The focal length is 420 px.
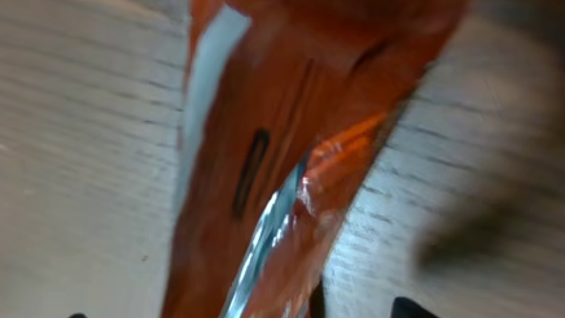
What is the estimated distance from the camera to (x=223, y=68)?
0.079 metres

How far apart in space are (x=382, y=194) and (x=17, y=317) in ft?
0.631

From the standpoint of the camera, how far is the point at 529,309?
10.2cm

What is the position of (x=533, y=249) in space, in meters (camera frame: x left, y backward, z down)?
(-0.052, -0.094, 0.019)

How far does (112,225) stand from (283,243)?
7.2 cm

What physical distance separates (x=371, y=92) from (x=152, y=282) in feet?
0.336

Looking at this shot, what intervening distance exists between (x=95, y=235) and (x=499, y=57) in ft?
0.406

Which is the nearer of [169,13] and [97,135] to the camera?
[169,13]

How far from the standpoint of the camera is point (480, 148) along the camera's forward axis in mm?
86

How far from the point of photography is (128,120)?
10.6 centimetres

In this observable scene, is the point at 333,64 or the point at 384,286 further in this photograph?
the point at 384,286

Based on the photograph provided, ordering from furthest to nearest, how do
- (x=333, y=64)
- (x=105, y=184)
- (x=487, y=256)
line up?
(x=105, y=184) > (x=487, y=256) > (x=333, y=64)

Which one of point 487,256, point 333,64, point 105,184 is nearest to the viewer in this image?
point 333,64

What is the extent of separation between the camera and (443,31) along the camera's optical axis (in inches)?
3.05

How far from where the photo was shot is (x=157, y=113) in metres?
0.103

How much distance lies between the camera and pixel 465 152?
8.7cm

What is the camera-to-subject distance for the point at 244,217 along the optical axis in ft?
0.272

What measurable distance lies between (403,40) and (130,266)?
4.40 inches

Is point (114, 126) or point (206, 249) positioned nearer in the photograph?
point (206, 249)

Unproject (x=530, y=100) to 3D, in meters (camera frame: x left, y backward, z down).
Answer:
(-0.043, -0.080, -0.010)

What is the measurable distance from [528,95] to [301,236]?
0.047 meters

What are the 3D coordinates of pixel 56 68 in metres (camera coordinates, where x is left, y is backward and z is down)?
(0.059, -0.104, -0.024)

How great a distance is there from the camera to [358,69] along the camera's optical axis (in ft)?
0.243
